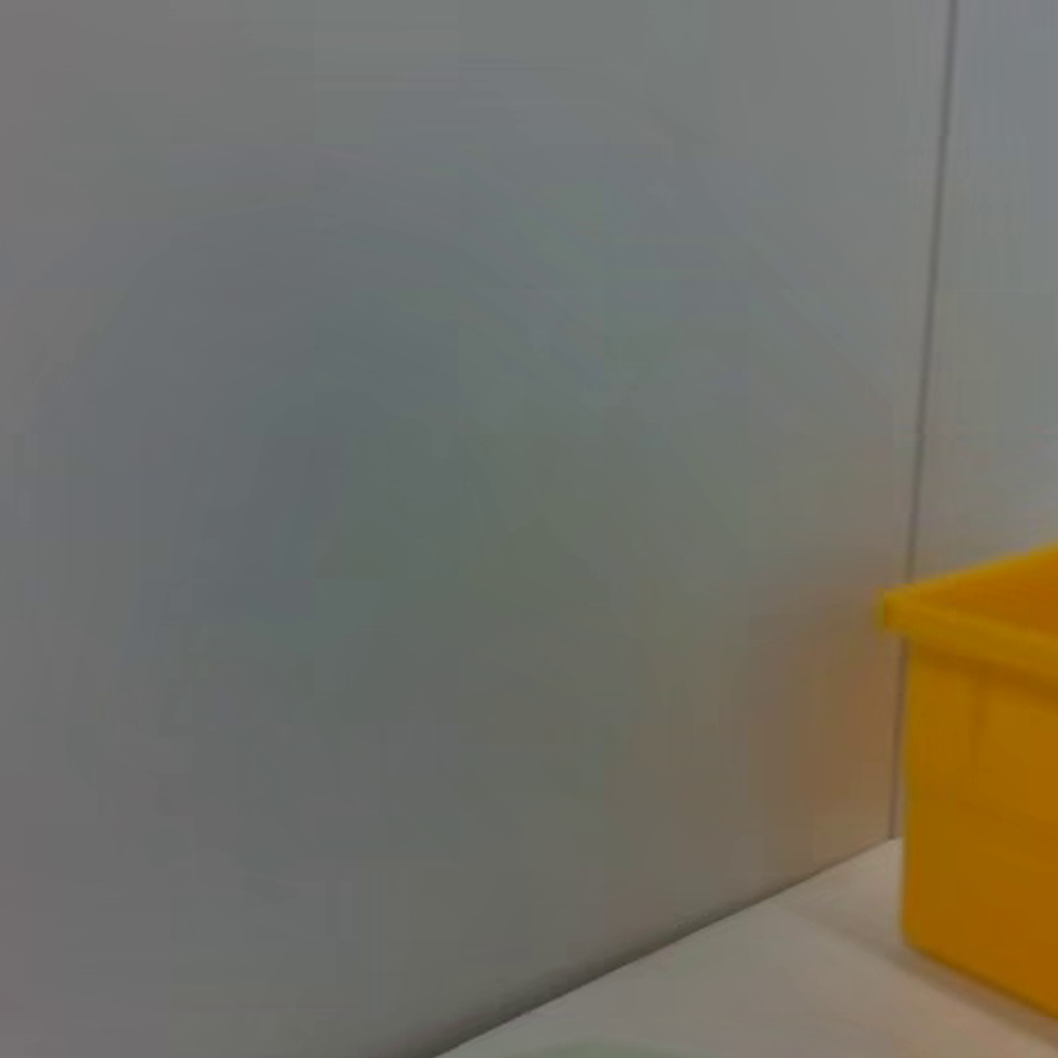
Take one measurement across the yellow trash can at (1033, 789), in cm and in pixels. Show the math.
Physical size ≈ 13.8 cm
Opposite edges: (1033, 554), (1033, 1002)
Size in the image = 1002 - 554 = 448 px
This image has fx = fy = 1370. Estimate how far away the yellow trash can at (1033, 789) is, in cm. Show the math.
Depth = focal length × physical size / size in the image = 1370 × 13.8 / 448 = 42.2 cm
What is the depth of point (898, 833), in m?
0.531
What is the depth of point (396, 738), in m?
0.380
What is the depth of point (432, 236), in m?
0.352
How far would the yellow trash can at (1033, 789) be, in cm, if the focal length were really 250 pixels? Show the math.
Depth = focal length × physical size / size in the image = 250 × 13.8 / 448 = 7.7 cm
